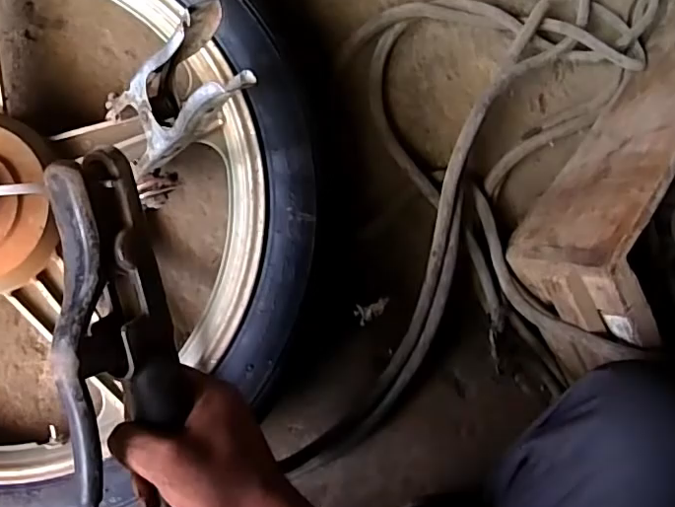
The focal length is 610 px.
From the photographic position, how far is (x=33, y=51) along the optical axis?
474 millimetres

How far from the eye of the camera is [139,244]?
12.60 inches

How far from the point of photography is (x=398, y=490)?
62.7 centimetres

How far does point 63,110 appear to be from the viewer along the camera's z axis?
1.592 ft

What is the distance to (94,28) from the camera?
49.6 cm

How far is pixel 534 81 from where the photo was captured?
2.202ft

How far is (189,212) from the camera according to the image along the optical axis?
1.731 ft

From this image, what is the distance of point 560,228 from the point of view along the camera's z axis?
0.562 metres

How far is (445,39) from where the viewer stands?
62.0 cm
